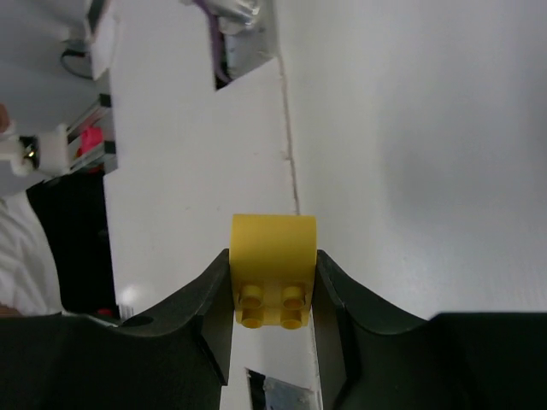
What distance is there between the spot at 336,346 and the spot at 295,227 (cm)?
4.8 cm

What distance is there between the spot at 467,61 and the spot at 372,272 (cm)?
20.6 cm

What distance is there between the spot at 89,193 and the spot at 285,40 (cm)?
74.3 cm

